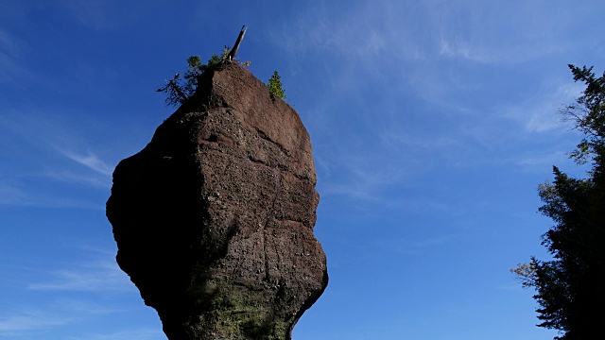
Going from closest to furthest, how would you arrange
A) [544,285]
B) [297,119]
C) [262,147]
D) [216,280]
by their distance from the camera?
[216,280]
[262,147]
[297,119]
[544,285]

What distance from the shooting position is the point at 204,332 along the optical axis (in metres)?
6.70

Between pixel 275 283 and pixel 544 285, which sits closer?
pixel 275 283

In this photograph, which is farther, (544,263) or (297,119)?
(544,263)

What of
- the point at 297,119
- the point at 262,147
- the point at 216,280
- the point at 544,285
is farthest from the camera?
the point at 544,285

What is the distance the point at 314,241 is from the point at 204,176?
8.65 feet

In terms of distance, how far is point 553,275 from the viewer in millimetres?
23891

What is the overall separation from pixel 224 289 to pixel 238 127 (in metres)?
2.65

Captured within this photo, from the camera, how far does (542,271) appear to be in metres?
24.2

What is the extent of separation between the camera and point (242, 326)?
712 cm

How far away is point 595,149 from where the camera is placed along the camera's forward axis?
22.3 meters

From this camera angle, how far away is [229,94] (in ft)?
26.6

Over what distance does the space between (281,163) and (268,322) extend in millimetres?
2746

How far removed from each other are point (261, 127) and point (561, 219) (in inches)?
875

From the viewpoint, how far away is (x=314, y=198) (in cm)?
892

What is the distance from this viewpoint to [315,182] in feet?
30.3

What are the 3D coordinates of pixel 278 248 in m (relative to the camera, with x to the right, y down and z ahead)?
(-0.40, 1.31, 7.81)

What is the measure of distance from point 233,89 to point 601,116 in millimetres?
20011

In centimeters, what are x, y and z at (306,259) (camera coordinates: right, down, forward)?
(7, 156, 823)

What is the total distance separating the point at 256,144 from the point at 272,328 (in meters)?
3.07

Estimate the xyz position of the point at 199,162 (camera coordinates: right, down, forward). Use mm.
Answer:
(-1509, -104, 6914)

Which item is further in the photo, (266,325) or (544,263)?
(544,263)

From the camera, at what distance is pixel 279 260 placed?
25.5 feet
